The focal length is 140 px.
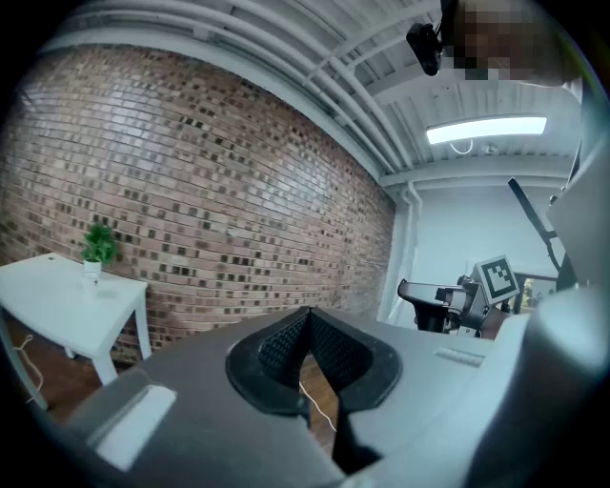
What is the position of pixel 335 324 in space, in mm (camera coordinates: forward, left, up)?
(81, -18, -53)

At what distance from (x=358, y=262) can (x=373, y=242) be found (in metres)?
0.424

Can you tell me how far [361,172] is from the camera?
1.666 meters

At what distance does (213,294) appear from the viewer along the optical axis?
80.4 cm

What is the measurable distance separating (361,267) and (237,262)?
1491 mm

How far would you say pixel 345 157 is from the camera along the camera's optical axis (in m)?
1.464

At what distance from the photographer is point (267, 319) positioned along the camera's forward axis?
0.088 m

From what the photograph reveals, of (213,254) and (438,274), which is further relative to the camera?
(438,274)

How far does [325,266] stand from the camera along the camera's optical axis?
138.2cm

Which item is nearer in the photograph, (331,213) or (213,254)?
(213,254)

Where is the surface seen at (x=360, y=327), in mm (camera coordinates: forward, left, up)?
(77, -33, -53)

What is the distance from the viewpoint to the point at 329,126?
127.9cm

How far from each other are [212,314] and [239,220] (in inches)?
25.88

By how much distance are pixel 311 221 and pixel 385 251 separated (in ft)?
5.403

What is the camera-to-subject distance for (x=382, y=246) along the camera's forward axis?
6.999ft

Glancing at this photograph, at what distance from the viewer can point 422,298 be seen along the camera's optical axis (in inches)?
6.93

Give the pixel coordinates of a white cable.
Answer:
[315, 402]

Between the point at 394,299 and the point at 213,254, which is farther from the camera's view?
the point at 394,299
